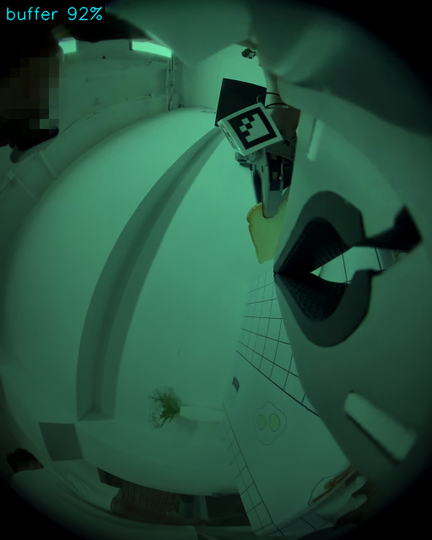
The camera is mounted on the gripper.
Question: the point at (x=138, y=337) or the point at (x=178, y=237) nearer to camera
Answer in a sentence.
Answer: Weighing the point at (x=138, y=337) against the point at (x=178, y=237) for camera distance, the nearer is the point at (x=138, y=337).

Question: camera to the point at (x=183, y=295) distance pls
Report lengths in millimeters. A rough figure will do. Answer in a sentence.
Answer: In camera coordinates, the point at (x=183, y=295) has a depth of 593 millimetres.

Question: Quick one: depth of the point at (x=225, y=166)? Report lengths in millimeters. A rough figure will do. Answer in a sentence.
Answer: Looking through the camera, the point at (x=225, y=166) is about 963 millimetres away.

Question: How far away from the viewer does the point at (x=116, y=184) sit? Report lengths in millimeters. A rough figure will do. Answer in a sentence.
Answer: The picture puts the point at (x=116, y=184) at a depth of 599 millimetres.

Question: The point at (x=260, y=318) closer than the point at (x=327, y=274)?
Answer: no

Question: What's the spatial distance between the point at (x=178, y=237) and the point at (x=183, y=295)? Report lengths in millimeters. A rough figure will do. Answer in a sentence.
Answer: Measured in 3D, the distance from the point at (x=178, y=237) to the point at (x=183, y=295) is 313 millimetres.

